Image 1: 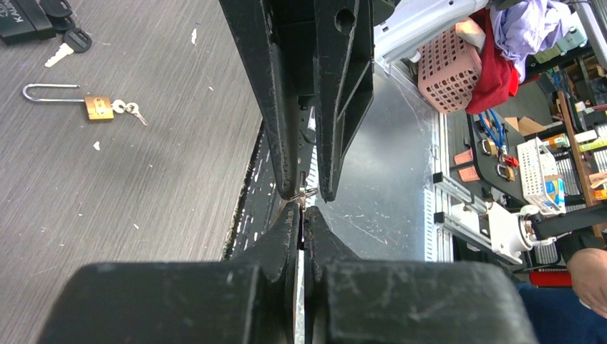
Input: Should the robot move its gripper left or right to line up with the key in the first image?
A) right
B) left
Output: B) left
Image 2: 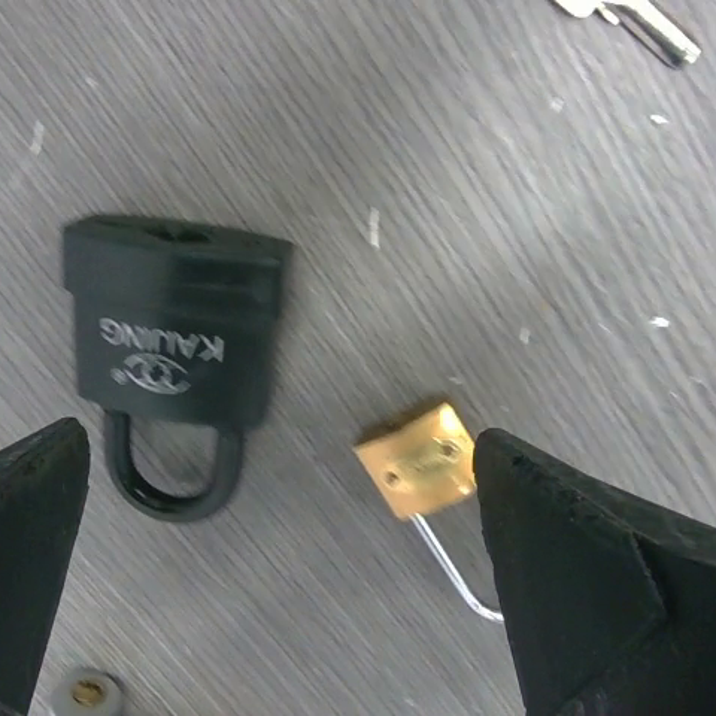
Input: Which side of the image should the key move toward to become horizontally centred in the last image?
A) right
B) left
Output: B) left
